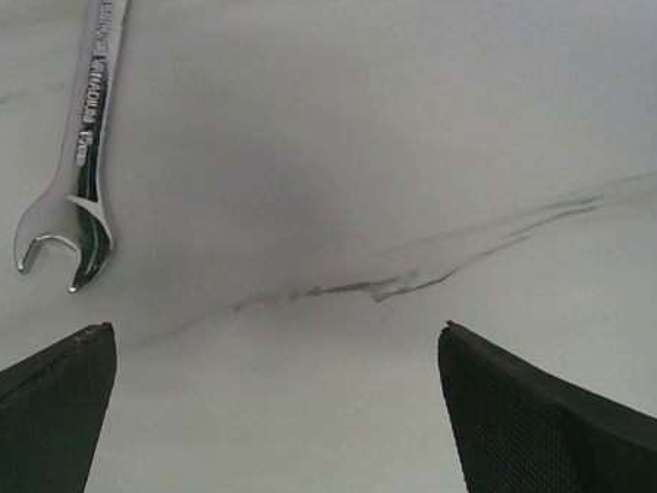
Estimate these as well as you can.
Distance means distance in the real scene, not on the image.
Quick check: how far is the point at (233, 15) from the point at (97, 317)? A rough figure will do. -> 0.12 m
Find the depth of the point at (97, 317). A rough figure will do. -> 0.19 m
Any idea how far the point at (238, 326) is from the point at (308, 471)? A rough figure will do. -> 0.06 m
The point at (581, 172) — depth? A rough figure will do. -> 0.23 m
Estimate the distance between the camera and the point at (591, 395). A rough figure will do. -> 0.10 m
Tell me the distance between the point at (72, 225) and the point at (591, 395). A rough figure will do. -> 0.16 m
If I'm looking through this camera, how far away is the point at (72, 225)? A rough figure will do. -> 0.19 m
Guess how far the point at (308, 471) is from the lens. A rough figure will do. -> 0.19 m
